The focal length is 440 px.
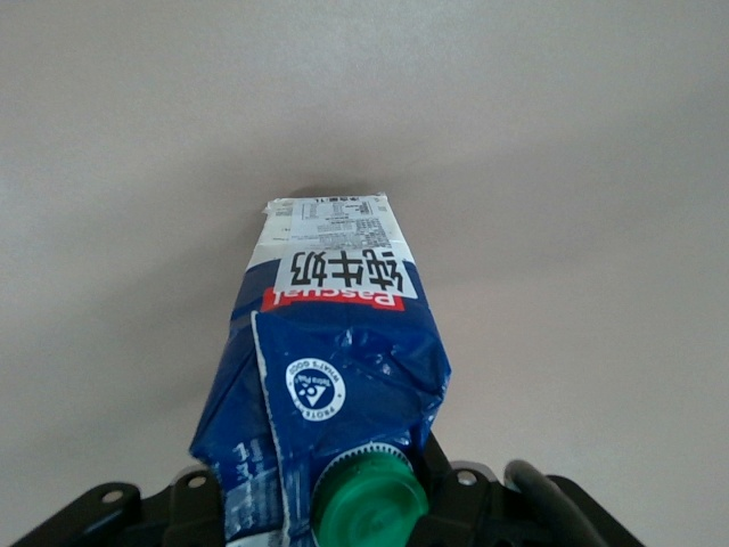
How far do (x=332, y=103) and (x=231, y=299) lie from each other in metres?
0.15

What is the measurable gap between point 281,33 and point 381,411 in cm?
22.7

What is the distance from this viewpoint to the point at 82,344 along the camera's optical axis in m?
0.31

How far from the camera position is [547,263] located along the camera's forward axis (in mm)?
323

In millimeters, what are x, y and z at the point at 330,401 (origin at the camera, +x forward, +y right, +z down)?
(122, -10, 35)

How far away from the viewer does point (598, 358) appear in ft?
1.17

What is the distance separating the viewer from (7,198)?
0.27 meters

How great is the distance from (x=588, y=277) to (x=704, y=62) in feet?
0.51

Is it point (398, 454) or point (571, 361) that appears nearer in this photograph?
point (398, 454)

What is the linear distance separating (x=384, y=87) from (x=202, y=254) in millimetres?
161

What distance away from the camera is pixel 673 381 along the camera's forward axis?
374mm

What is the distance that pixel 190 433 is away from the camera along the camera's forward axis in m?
0.35

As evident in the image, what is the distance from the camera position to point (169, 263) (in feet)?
0.98

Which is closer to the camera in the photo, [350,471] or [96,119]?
[350,471]

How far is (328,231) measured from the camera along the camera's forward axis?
216mm

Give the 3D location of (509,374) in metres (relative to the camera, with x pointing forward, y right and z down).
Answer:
(0.356, 0.115, 0.080)

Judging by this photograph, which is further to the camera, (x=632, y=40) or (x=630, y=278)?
(x=630, y=278)

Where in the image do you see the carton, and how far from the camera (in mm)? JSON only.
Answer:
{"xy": [336, 331], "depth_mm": 133}
